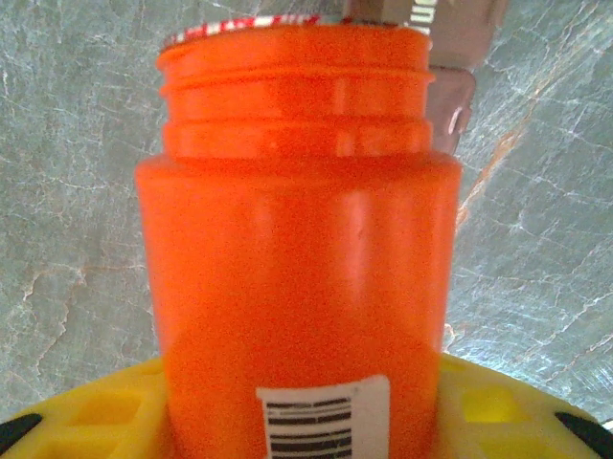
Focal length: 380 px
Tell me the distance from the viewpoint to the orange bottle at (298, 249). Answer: 5.0 cm
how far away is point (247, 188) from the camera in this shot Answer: 4.9 cm
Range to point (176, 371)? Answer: 6.3 cm
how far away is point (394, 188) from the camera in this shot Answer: 5.1 cm
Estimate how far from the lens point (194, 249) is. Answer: 5.3 cm
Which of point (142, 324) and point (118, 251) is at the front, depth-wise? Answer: point (118, 251)
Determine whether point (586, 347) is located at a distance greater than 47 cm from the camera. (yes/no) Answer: no
